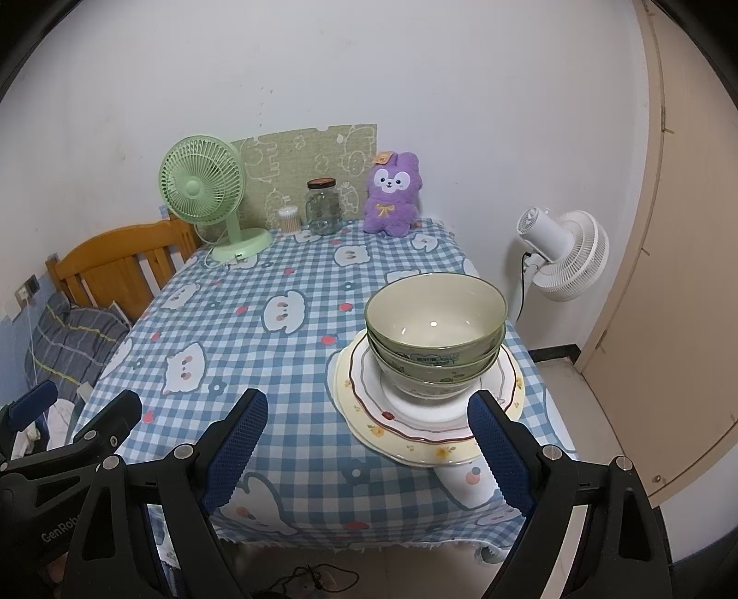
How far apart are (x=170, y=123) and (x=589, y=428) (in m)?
1.916

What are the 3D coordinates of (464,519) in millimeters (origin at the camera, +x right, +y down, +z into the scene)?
(97, 203, 219)

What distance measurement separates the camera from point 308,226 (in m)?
0.699

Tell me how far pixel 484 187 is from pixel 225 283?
0.737 metres

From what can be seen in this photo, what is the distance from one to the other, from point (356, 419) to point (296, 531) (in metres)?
0.141

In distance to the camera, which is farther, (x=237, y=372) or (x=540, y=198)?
(x=540, y=198)

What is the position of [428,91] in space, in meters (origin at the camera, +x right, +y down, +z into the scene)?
(0.158, -0.582, 0.552)

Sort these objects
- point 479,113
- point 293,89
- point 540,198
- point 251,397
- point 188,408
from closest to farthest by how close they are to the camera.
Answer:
point 251,397, point 188,408, point 293,89, point 479,113, point 540,198

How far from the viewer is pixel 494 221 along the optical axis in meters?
0.793

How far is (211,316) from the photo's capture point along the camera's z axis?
0.459m

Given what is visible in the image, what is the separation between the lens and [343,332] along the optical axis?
41.2 centimetres

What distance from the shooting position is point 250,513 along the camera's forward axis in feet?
0.695

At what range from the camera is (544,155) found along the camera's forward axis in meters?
0.646

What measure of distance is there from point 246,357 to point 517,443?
1.235 ft

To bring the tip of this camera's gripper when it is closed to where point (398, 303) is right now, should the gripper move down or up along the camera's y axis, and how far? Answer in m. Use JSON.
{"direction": "up", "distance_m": 0.049}

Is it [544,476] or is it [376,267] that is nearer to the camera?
[544,476]

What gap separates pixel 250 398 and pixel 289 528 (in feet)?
0.705

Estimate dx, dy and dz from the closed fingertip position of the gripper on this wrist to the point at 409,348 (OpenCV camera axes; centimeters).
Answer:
(2.9, -1.4, 7.2)

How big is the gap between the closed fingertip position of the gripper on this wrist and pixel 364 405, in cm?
13.6

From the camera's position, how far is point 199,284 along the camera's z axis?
547mm

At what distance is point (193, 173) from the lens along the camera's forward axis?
44.4 cm

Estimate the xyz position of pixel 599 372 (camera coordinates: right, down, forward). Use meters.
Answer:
(1.111, 0.269, 1.001)

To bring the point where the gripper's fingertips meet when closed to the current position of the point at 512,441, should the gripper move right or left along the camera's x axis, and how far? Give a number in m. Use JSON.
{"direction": "right", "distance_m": 0.045}

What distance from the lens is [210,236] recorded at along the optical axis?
0.764m

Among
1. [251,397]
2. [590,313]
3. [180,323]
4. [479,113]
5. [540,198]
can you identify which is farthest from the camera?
[590,313]

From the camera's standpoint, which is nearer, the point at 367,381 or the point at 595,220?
the point at 367,381

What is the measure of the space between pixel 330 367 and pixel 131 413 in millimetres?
268
